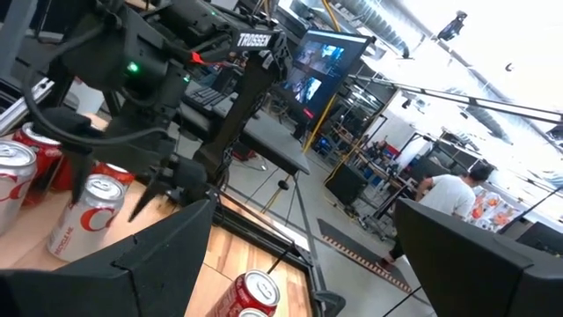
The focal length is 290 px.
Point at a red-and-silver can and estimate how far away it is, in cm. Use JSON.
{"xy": [86, 218], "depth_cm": 38.3}
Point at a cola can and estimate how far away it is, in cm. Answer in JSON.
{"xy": [18, 167], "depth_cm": 34.4}
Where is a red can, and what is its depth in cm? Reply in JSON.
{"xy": [46, 146], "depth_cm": 40.1}
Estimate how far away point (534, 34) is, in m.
3.192
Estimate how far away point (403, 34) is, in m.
4.440
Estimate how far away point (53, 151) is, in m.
0.409
